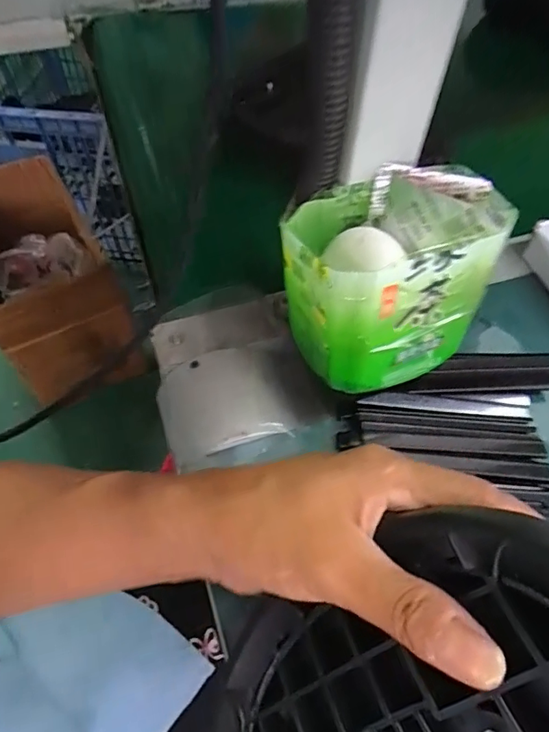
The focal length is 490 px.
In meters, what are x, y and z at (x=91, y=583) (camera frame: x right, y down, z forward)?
(-0.086, 0.102, 0.230)

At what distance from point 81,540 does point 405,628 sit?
0.145 m

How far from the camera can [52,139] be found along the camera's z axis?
49.29 inches

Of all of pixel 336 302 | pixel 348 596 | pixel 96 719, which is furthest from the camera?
pixel 96 719

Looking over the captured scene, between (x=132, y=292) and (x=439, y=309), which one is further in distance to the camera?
(x=132, y=292)

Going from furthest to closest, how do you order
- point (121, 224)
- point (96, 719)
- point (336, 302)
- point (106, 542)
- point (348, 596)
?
point (121, 224), point (96, 719), point (336, 302), point (106, 542), point (348, 596)

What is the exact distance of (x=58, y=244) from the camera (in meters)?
1.122

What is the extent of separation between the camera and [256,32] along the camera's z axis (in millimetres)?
830

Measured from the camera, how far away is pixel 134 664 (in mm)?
365

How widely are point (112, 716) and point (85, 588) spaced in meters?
0.191

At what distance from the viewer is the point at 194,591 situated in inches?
19.15

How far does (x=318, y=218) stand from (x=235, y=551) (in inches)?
7.16

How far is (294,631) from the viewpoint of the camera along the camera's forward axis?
0.659 feet

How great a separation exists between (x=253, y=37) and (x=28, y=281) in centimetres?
71.6

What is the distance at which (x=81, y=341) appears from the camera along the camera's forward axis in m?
1.030

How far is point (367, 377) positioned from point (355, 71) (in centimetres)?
15.0

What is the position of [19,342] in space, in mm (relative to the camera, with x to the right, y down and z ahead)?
(-502, -45, 967)

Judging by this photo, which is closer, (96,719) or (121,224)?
(96,719)

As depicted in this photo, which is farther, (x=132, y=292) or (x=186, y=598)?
(x=132, y=292)

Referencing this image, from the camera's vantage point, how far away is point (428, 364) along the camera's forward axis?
0.288 metres

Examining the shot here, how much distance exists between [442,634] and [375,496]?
49mm

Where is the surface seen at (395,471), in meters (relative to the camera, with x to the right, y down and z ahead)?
(0.046, 0.040, 0.187)

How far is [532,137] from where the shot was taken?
1.977 ft
